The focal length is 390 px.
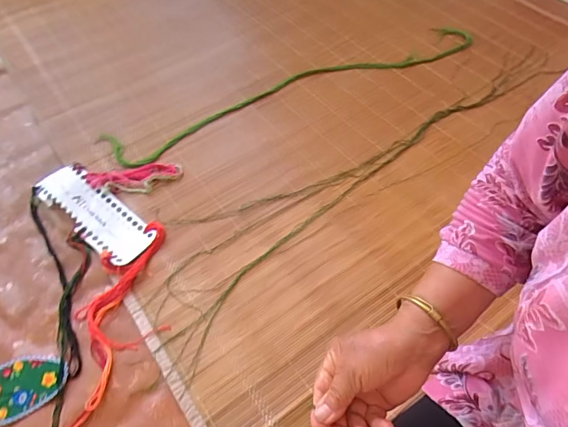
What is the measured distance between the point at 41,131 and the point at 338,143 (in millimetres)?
586

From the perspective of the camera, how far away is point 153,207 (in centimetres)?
66.5

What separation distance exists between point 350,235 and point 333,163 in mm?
150

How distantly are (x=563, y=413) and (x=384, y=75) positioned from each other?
71.2cm

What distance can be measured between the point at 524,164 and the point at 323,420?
0.883 ft

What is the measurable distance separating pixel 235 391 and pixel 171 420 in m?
0.084

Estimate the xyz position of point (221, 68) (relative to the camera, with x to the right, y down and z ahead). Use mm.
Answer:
(-143, -328, 885)

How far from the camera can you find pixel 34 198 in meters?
0.665

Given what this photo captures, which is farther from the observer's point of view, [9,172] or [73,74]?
[73,74]

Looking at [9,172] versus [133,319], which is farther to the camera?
[9,172]

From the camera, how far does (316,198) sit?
0.663 metres

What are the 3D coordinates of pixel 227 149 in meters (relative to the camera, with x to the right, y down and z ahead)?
(-0.106, -0.119, 0.733)

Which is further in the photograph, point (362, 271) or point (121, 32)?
point (121, 32)

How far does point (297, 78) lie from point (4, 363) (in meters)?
0.703

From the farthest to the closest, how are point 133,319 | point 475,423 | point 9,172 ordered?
point 9,172, point 133,319, point 475,423

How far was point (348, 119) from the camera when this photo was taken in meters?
0.762

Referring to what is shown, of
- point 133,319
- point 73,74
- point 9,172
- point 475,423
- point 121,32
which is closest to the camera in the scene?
point 475,423

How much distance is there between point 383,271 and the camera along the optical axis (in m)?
0.588

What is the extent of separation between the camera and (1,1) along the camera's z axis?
101.3 centimetres

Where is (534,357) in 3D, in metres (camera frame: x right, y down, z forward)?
(0.171, 0.098, 0.267)

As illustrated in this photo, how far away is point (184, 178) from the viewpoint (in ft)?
2.311

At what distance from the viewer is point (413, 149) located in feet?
2.326

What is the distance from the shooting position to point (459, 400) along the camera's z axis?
395 mm
